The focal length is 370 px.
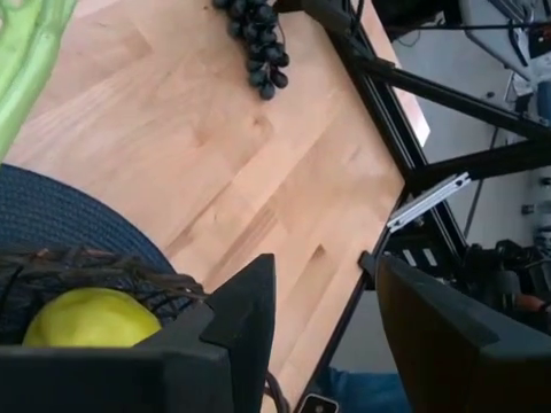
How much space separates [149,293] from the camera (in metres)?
0.218

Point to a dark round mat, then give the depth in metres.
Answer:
(46, 218), 0.270 metres

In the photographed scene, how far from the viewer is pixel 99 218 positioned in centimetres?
29.4

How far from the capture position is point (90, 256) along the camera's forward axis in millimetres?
187

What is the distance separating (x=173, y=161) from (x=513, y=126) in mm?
456

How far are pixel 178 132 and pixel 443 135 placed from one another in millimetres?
3110

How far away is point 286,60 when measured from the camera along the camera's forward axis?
0.427 m

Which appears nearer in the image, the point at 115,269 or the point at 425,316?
the point at 425,316

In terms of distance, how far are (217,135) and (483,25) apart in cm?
83.1

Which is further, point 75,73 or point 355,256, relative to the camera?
point 355,256

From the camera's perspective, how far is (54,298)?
21.1 cm

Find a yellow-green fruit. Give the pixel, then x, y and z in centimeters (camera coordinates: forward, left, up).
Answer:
(92, 319), at (19.7, 9.6, -5.9)

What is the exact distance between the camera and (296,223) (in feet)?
1.473

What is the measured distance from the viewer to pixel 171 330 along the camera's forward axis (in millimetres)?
65

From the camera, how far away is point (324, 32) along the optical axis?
0.546 meters

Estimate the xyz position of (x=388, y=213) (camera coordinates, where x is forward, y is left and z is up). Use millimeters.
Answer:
(597, -184, -12)

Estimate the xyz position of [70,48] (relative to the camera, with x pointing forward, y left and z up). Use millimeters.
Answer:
(302, 163, 126)

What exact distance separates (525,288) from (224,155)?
0.617 m

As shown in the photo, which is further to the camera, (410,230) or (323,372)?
(410,230)
